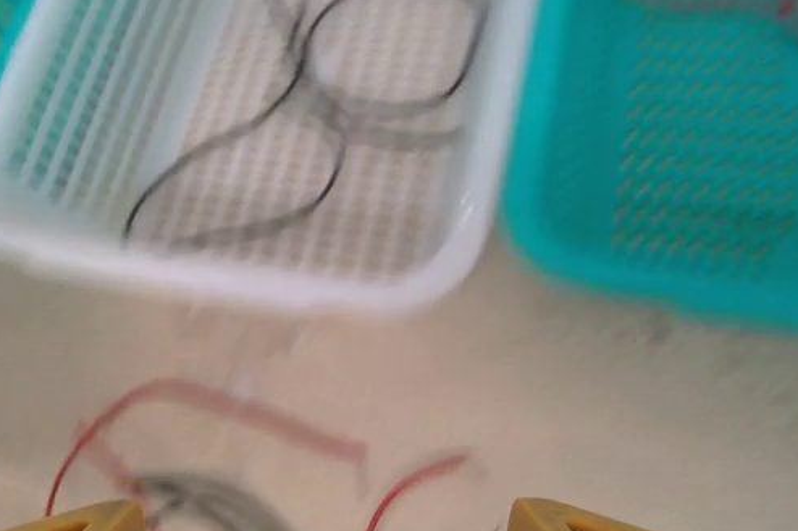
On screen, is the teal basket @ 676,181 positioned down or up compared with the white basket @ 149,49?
down
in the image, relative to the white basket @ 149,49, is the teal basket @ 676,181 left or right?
right
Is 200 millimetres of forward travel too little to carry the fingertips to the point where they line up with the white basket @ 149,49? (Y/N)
Y
